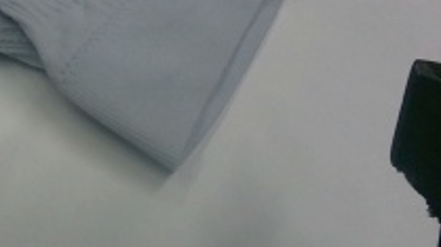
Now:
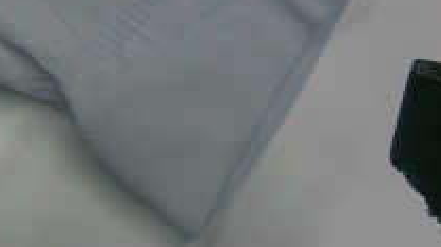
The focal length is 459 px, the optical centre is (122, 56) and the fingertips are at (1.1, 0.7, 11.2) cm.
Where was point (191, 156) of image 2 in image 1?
[164, 92]
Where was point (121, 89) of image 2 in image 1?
[88, 31]
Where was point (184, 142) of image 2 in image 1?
[156, 79]
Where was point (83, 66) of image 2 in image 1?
[48, 12]
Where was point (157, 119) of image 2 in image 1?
[127, 58]
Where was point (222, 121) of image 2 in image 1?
[192, 61]
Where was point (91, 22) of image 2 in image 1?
out of view
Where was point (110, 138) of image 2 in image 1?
[81, 76]
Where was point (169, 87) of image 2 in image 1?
[137, 30]
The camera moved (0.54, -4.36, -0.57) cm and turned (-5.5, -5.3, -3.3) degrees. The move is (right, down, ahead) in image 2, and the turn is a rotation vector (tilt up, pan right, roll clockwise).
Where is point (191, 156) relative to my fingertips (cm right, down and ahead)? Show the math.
Match in image 1: (164, 92)
Lens distortion: small
Corrected for the turn = (164, 92) rotated by (5.5, 5.3, 3.3) degrees = (206, 52)
Parallax in y = 52 - 156 = -104 px
Pixels from centre = 52 - 56 = -4 px
Depth = (focal length * move down - pixels from centre * move ahead) / parallax = (459 * (-4.36) - (-4) * (-0.57)) / (-104) = (-2001.24 - 2.28) / (-104) = -2003.52 / (-104) = 19.3 cm
Right of the camera = (x - centre x) * depth / focal length = (191 - 122) * 19.3 / 459 = 2.9 cm
Down from the camera = (y - centre y) * depth / focal length = (156 - 56) * 19.3 / 459 = 4.2 cm
From the fingertips = (right, down, depth) - fingertips = (2.9, 4.2, 19.3) - (1.1, 0.7, 11.2) = (1.8, 3.5, 8.1) cm
Between the fingers? no
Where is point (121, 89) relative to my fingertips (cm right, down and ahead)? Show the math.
Match in image 1: (88, 31)
Lens distortion: small
Corrected for the turn = (88, 31) rotated by (5.5, 5.3, 3.3) degrees = (133, -14)
Parallax in y = -14 - 89 = -103 px
Pixels from centre = -14 - 56 = -70 px
Depth = (focal length * move down - pixels from centre * move ahead) / parallax = (459 * (-4.36) - (-70) * (-0.57)) / (-103) = (-2001.24 - 39.9) / (-103) = -2041.14 / (-103) = 19.8 cm
Right of the camera = (x - centre x) * depth / focal length = (121 - 122) * 19.8 / 459 = 0.0 cm
Down from the camera = (y - centre y) * depth / focal length = (89 - 56) * 19.8 / 459 = 1.4 cm
From the fingertips = (right, down, depth) - fingertips = (0.0, 1.4, 19.8) - (1.1, 0.7, 11.2) = (-1.1, 0.7, 8.6) cm
Between the fingers? no
